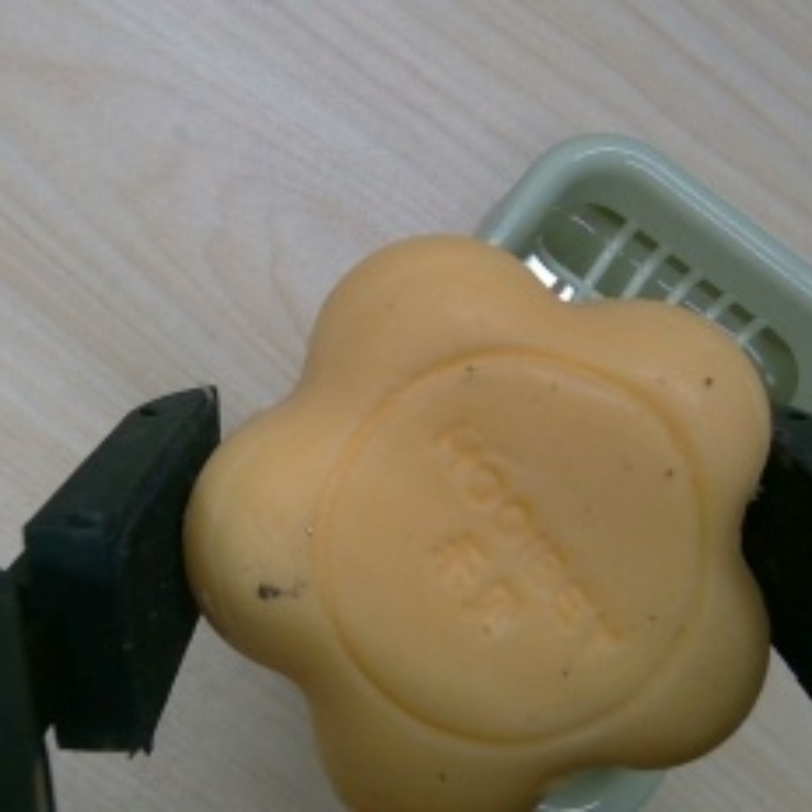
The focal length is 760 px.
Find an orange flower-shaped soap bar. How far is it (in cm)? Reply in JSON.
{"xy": [463, 526], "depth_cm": 7.3}
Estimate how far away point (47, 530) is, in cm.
6.6
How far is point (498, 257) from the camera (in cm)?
8.0
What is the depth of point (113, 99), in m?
0.175
